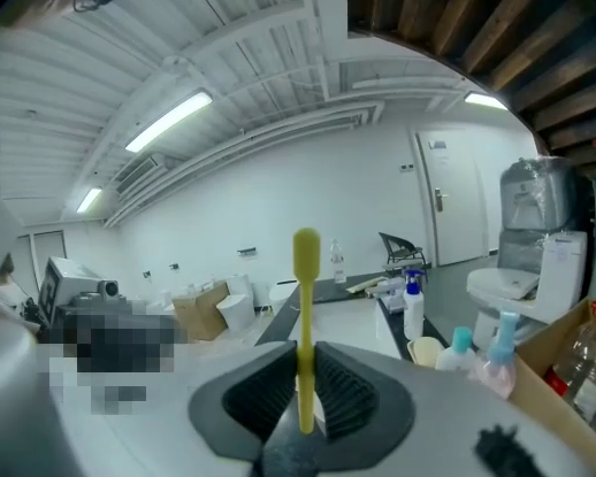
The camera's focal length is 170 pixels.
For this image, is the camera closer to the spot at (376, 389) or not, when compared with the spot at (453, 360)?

yes

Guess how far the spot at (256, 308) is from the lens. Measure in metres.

Close to 2.74 metres.

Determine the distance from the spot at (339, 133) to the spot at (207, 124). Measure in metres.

It's about 1.86 metres.

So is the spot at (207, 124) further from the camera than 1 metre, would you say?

yes

